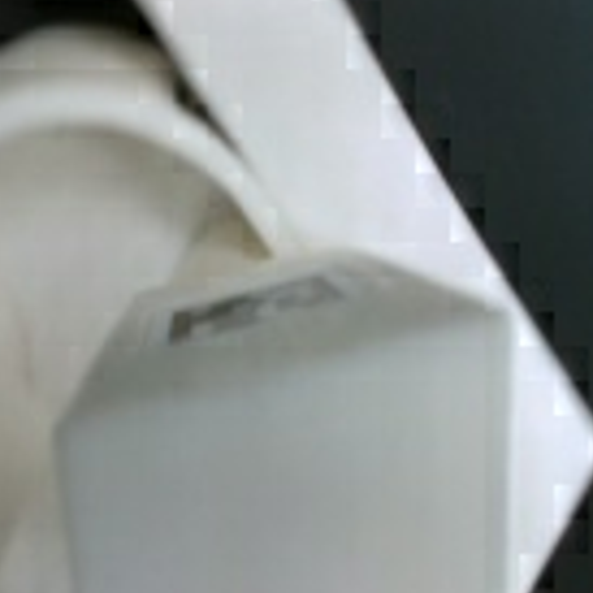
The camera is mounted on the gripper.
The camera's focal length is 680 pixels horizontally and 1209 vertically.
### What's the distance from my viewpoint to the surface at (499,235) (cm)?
15.5cm

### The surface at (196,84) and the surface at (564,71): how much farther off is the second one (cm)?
4.3cm

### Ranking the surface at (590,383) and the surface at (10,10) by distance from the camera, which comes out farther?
The surface at (590,383)

